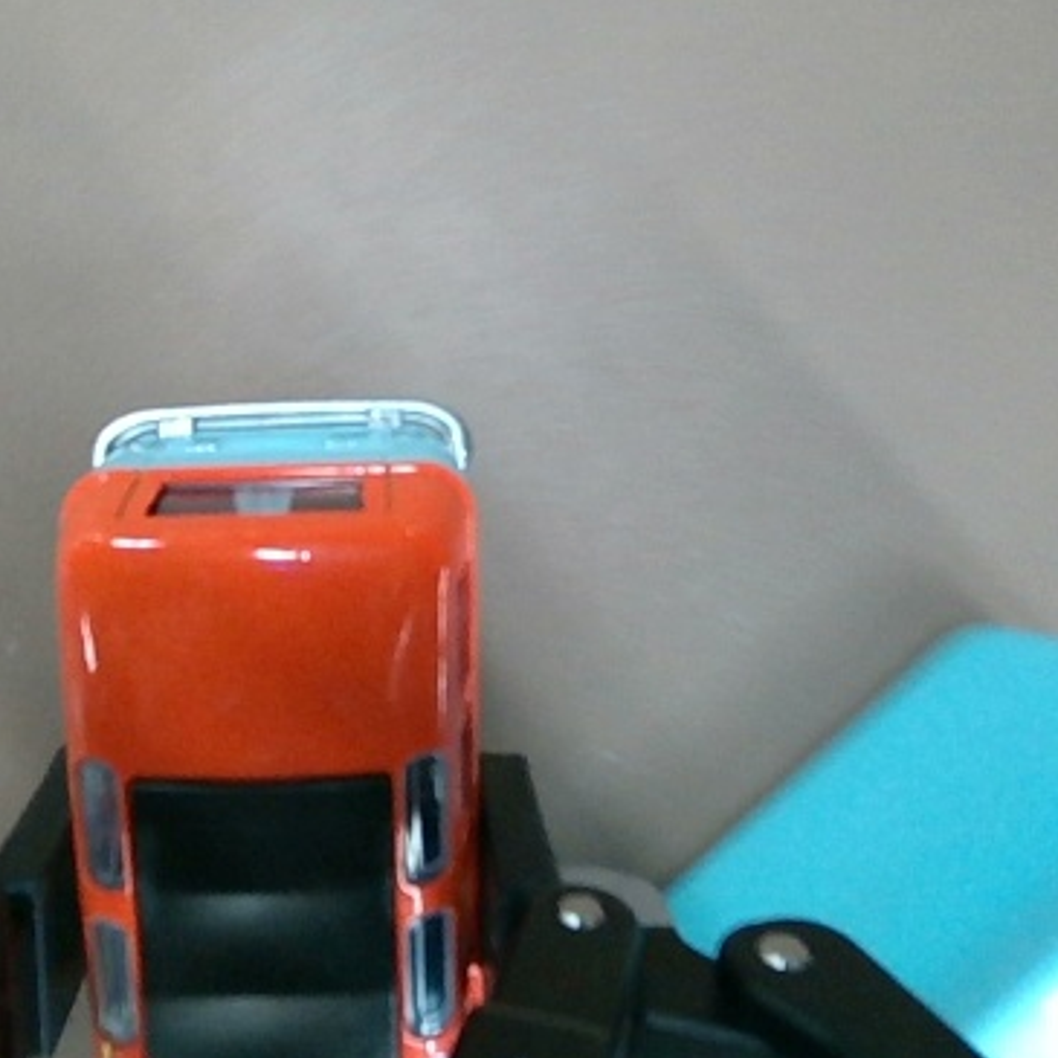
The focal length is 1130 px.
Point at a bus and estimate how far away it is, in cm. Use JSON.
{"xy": [268, 560], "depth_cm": 11.1}
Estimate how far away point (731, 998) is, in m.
0.104
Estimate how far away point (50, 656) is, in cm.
24.1
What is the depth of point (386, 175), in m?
0.241
